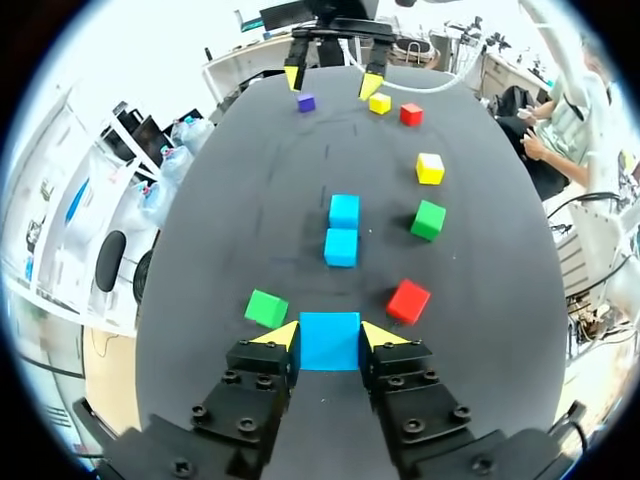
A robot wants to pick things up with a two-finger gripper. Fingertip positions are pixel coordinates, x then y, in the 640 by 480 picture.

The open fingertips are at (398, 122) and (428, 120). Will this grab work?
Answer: Yes

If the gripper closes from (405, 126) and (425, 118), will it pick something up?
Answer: Yes

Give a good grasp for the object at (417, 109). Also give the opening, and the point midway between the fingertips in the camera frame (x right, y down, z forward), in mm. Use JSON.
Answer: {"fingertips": [[395, 118], [426, 121]], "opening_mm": 60, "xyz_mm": [147, -226, 312]}

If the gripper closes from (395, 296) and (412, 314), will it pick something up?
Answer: No

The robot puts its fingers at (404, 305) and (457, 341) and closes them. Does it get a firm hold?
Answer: No

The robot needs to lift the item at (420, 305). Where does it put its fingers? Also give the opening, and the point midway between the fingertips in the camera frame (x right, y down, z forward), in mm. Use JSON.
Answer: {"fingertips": [[382, 291], [425, 317]], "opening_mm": 52, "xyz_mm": [74, 60, 194]}

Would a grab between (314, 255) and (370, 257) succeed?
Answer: Yes

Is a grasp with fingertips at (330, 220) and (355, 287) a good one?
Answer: Yes

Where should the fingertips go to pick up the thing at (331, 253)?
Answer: [[318, 249], [367, 254]]

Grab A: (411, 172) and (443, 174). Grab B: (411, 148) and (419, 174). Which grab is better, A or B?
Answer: A

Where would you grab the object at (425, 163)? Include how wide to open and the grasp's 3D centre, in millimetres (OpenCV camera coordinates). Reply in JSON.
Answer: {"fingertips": [[410, 172], [444, 175]], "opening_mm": 52, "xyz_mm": [136, -98, 256]}

